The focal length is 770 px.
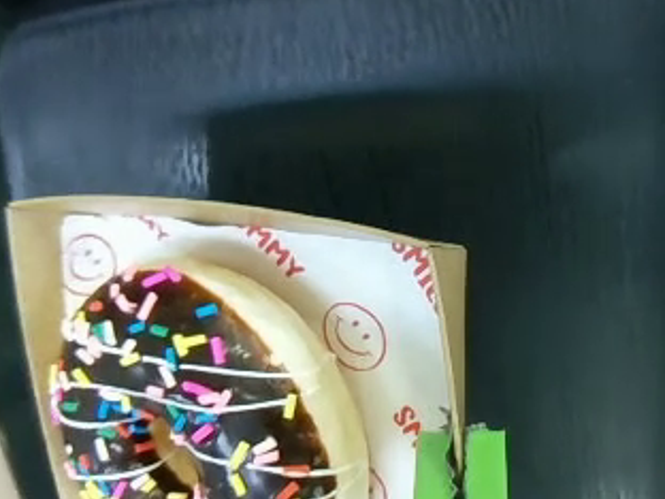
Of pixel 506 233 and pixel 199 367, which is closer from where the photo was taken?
pixel 199 367

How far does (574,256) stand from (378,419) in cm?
11.7

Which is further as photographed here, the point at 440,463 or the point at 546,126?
the point at 546,126

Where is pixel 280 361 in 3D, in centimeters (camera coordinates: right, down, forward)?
(-1.1, 2.3, 15.9)

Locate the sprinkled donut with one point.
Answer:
(199, 423)

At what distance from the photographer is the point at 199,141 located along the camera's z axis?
0.880 feet

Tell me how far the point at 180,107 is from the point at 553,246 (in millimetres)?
137

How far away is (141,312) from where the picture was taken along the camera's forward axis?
0.556 feet

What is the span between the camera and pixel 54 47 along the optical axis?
27.0cm

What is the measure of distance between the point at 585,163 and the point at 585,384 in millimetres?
81

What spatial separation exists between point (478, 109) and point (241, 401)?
0.132 m

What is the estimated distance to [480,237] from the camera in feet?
0.843

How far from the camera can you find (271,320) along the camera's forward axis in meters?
0.160

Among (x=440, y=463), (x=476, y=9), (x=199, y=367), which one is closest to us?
(x=440, y=463)

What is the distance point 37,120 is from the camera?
28.0 centimetres

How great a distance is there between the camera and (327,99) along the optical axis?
0.835ft

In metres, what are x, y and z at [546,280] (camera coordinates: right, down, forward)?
(0.073, 0.010, 0.256)

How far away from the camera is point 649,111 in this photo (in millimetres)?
234
